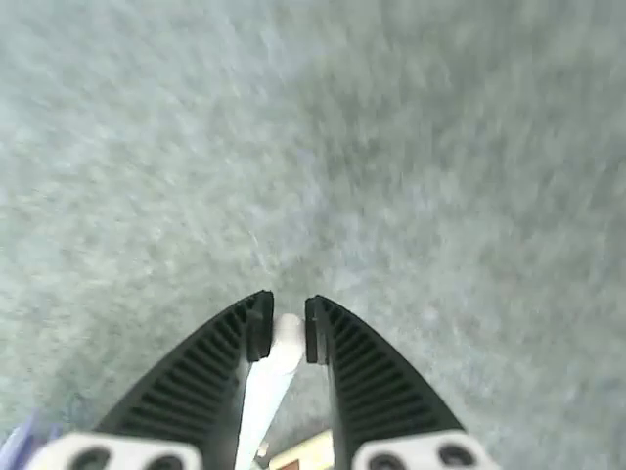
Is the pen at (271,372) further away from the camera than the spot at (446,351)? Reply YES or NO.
NO.
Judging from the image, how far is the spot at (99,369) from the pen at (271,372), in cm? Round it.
12 centimetres.
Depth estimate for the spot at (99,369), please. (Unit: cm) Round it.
21 centimetres.
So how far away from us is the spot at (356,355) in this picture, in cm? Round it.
11 centimetres.
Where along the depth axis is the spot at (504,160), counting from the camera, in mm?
163 millimetres.
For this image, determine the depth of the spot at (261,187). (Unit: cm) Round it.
18 centimetres.
